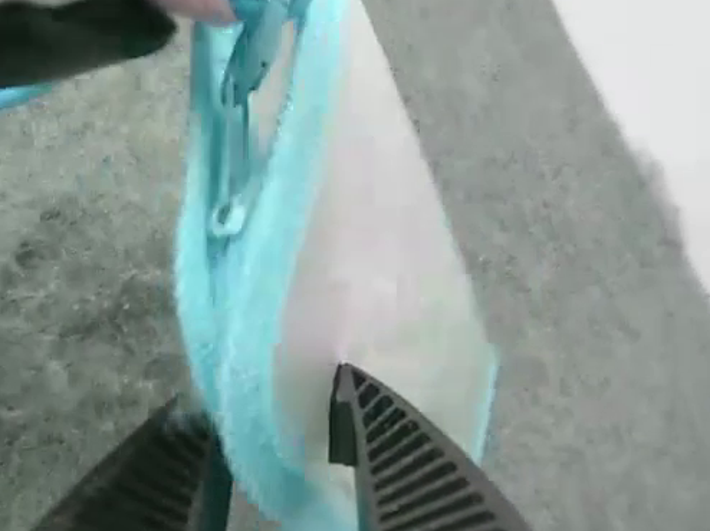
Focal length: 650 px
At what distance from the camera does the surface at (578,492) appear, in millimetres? 317
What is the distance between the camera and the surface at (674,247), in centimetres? 42.8
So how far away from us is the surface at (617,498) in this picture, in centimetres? 32.9
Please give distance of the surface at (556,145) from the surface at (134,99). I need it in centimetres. 25.4
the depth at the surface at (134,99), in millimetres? 270
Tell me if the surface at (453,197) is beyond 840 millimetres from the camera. No
